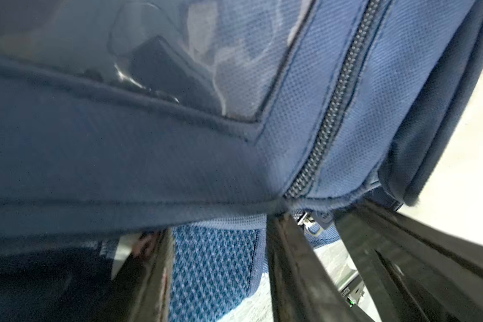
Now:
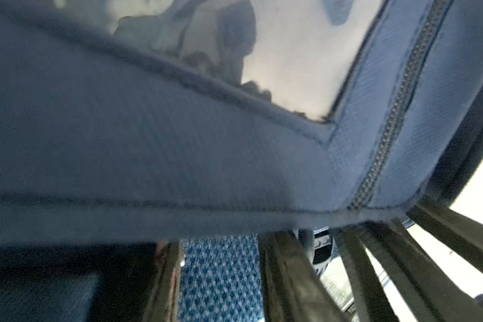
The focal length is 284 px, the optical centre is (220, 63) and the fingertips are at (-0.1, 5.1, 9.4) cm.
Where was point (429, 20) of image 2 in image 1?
[363, 21]
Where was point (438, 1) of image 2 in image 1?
[372, 3]
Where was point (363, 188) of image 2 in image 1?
[298, 181]
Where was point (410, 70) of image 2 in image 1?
[346, 70]
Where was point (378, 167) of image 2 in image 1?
[316, 162]
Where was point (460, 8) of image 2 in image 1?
[399, 8]
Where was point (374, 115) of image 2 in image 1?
[306, 114]
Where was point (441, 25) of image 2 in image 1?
[380, 24]
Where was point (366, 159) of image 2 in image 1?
[298, 155]
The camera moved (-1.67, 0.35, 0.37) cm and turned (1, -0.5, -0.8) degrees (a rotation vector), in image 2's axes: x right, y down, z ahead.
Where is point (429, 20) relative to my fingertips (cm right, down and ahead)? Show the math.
In image 1: (363, 21)
Lens distortion: small
With the camera's turn undone = (363, 21) rotated by (-1, 0.5, 0.8) degrees = (366, 28)
Disparity in x = 366 - 429 = -63 px
Pixels from centre = 366 - 220 = 146 px
Depth = (focal length * move right - pixels from centre * move ahead) / disparity = (284 * (-1.67) - 146 * 0.37) / (-63) = (-474.28 - 54.02) / (-63) = -528.3 / (-63) = 8.4 cm
Right of the camera = (x - centre x) * depth / focal length = (429 - 220) * 8.4 / 284 = 6.2 cm
Down from the camera = (y - centre y) * depth / focal length = (20 - 63) * 8.4 / 284 = -1.3 cm
Offset = (right, down, depth) - fingertips = (6.2, -1.3, 8.4) - (-0.1, 5.1, 9.4) = (6.3, -6.4, -1.0) cm
Between the fingers? no
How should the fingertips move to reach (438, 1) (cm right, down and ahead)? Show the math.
In image 1: (372, 3)
Lens distortion: small
With the camera's turn undone = (372, 3) rotated by (-1, 0.5, 0.8) degrees = (375, 10)
Disparity in x = 375 - 438 = -63 px
Pixels from centre = 375 - 220 = 155 px
Depth = (focal length * move right - pixels from centre * move ahead) / disparity = (284 * (-1.67) - 155 * 0.37) / (-63) = (-474.28 - 57.35) / (-63) = -531.63 / (-63) = 8.4 cm
Right of the camera = (x - centre x) * depth / focal length = (438 - 220) * 8.4 / 284 = 6.4 cm
Down from the camera = (y - centre y) * depth / focal length = (1 - 63) * 8.4 / 284 = -1.8 cm
Offset = (right, down, depth) - fingertips = (6.4, -1.8, 8.4) - (-0.1, 5.1, 9.4) = (6.5, -6.9, -1.0) cm
Between the fingers? no
